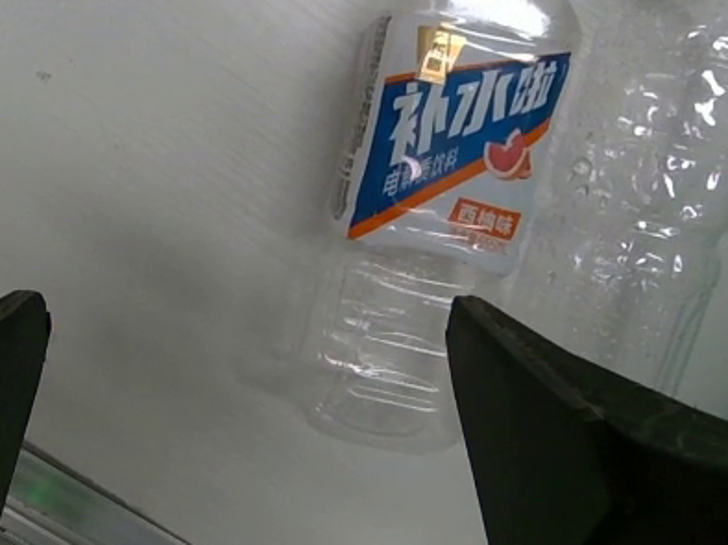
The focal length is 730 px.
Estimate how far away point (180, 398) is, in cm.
30.2
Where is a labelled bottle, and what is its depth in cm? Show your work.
Position in the image: (470, 45)
Edge pixels: (353, 120), (533, 171)
Apparent span = √((533 − 353)² + (171 − 120)²) = 187 px
Physical span ≈ 5.7 cm
Distance from the camera = focal length × physical span / apparent span = 730 × 5.7 / 187 = 22.3 cm
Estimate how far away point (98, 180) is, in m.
0.285
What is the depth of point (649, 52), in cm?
26.6
